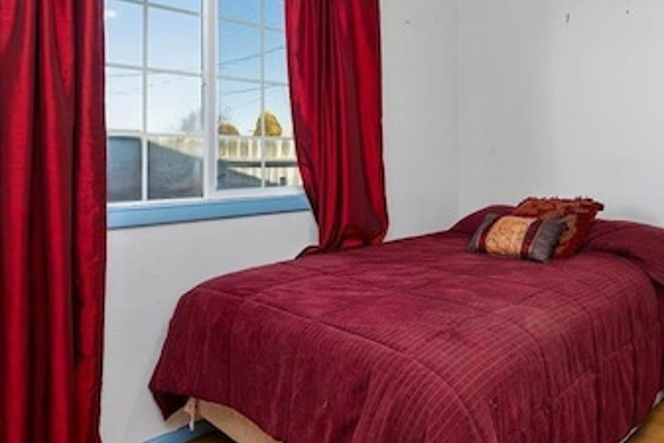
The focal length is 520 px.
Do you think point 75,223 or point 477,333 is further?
point 75,223

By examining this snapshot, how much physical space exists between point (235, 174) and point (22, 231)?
1011mm

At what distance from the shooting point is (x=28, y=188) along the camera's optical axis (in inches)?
68.0

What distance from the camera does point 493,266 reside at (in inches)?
85.8

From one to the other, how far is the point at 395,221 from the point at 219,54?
141 centimetres

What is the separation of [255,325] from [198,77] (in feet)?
3.86

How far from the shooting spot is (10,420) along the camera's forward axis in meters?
1.71

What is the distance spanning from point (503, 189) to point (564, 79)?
786 millimetres

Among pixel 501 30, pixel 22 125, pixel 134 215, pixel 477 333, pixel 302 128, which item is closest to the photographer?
pixel 477 333

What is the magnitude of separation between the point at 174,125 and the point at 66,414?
1156mm

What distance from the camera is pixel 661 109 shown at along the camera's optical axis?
2482 millimetres

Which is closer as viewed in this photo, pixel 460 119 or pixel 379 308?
pixel 379 308

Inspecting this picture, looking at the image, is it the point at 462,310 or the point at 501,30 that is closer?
the point at 462,310

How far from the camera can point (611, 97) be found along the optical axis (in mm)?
2664

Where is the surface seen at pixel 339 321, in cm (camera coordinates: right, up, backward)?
(4, -30, -162)

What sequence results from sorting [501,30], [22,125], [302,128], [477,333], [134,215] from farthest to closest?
1. [501,30]
2. [302,128]
3. [134,215]
4. [22,125]
5. [477,333]

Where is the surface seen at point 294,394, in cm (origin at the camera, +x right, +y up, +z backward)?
(-10, -50, -162)

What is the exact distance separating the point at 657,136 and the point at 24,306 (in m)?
2.81

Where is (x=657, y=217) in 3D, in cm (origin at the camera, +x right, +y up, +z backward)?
(172, 2, -255)

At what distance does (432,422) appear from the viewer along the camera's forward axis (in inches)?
48.5

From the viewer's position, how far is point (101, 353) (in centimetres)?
196

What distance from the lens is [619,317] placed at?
182cm

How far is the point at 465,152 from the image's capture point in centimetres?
348
